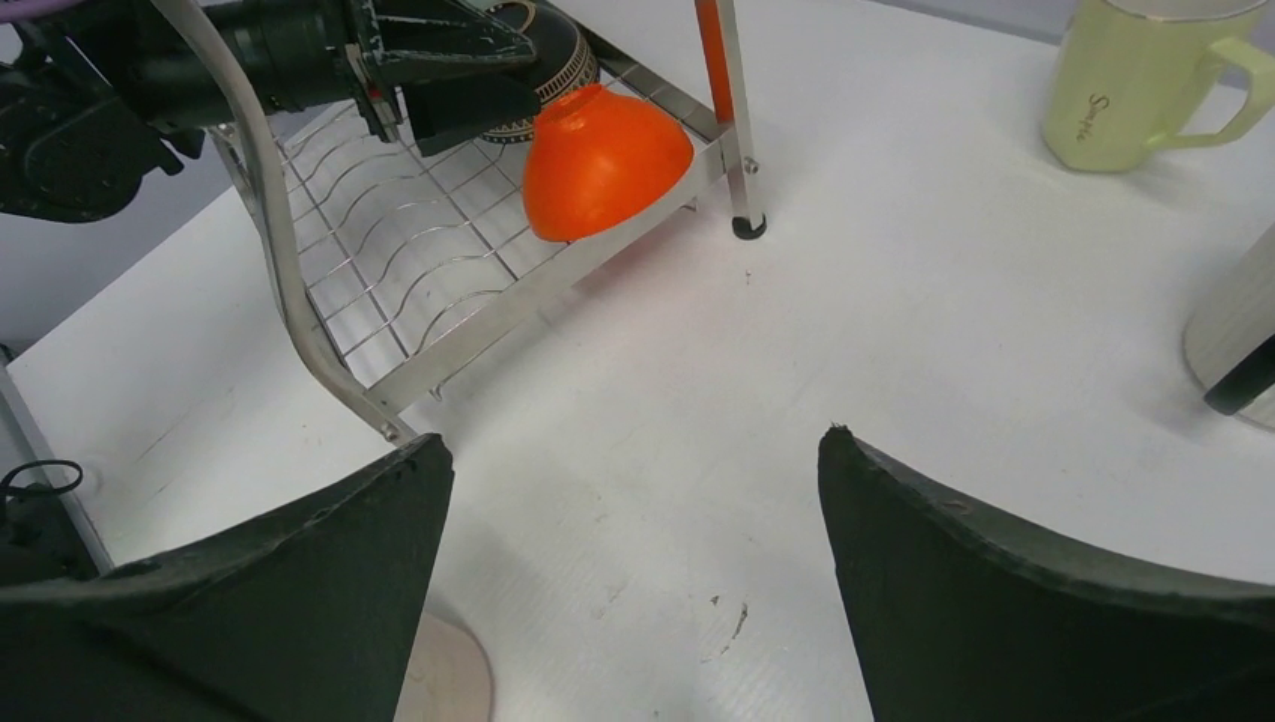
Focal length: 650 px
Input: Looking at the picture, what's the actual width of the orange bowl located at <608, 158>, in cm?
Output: 9.8 centimeters.
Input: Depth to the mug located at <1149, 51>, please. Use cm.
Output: 32.8 centimeters.
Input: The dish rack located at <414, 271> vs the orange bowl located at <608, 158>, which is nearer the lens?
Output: The orange bowl.
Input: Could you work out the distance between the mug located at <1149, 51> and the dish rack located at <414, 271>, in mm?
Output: 438 millimeters.
